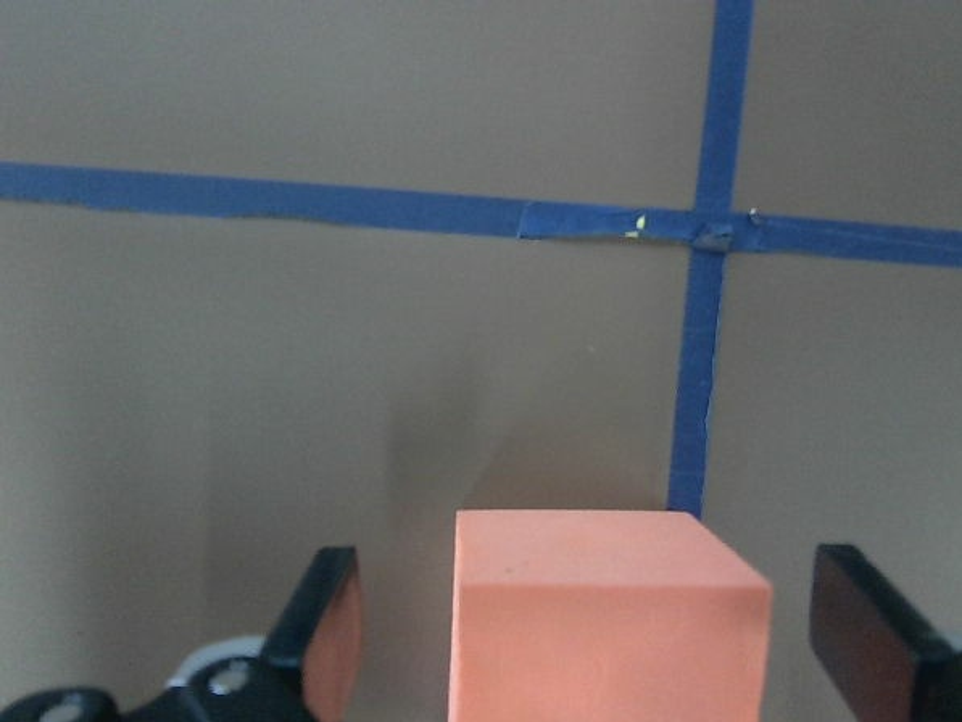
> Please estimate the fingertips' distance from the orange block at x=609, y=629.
1.9 centimetres
